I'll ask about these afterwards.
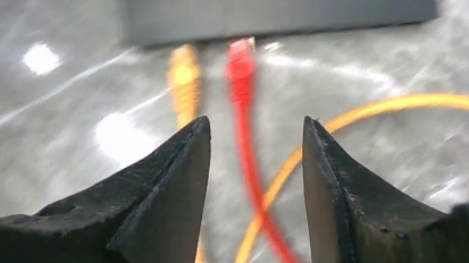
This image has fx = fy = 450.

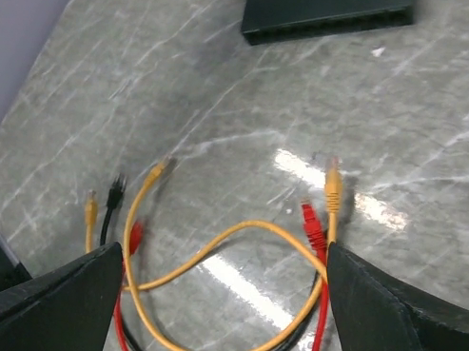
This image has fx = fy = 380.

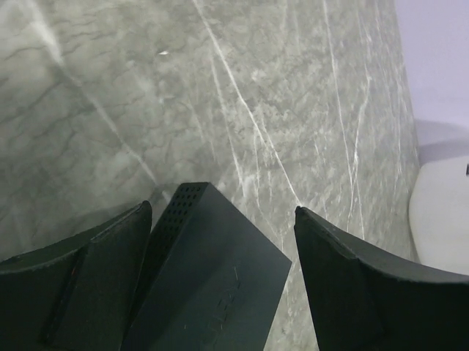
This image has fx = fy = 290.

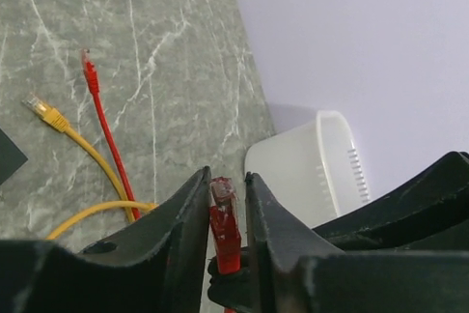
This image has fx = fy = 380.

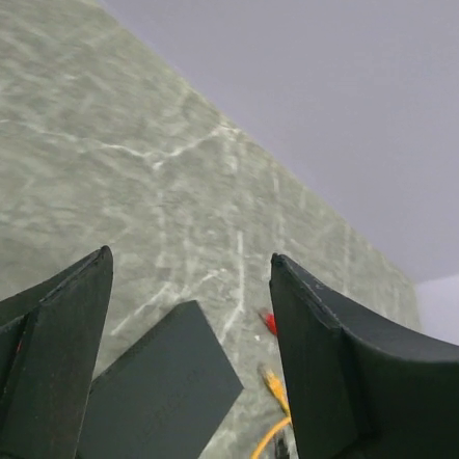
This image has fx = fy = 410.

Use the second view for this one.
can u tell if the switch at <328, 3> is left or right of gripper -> right
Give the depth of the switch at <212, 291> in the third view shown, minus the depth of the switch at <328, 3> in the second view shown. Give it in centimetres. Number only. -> -18.0
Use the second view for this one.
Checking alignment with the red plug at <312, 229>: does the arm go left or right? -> right
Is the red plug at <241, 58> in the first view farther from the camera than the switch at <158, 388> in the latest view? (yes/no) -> No.
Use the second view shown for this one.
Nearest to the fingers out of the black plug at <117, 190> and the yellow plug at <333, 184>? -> yellow plug
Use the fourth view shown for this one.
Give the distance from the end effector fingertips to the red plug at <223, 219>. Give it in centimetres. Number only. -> 1.9
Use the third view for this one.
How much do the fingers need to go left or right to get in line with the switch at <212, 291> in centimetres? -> 0.5 left
